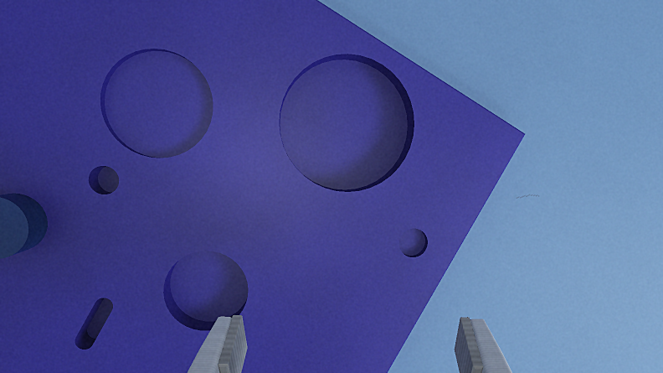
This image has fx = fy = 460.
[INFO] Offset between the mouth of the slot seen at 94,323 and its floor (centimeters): 0.9
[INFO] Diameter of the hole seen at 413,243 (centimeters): 1.0
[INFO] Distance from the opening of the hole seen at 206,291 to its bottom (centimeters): 0.9
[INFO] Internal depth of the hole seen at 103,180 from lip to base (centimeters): 0.7
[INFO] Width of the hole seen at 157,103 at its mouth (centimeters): 3.4
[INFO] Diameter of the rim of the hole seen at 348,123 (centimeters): 4.6
